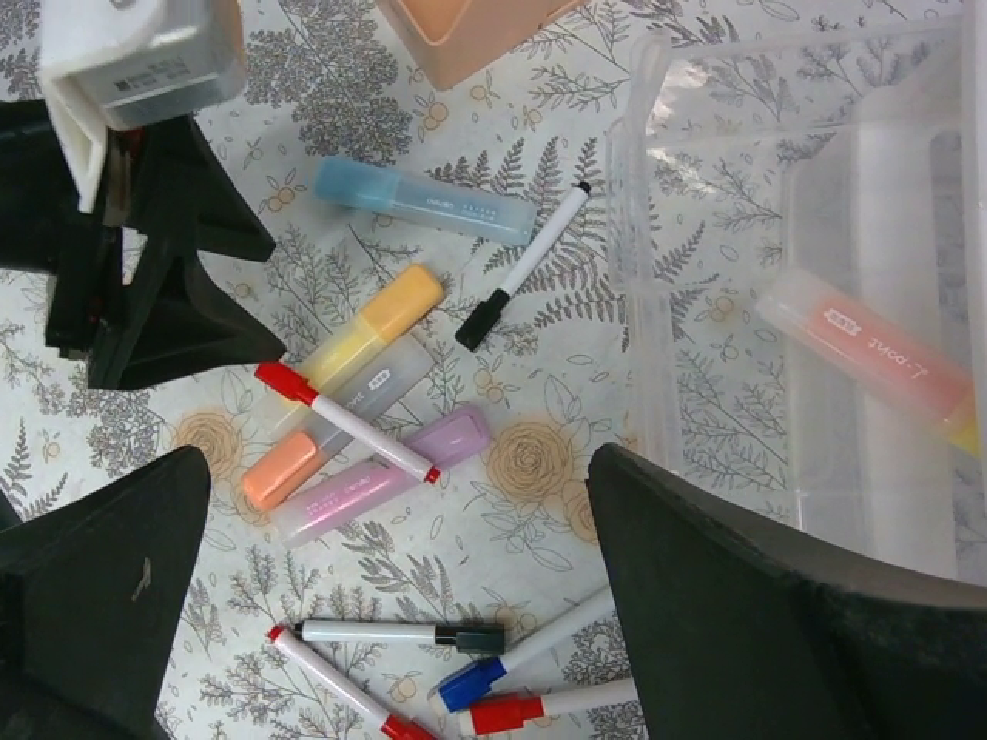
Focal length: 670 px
> The orange highlighter near (869, 347) sits on which side of the fingers, left or right?
right
> The loose markers near (472, 635) sits on which side of the fingers, left or right?
right
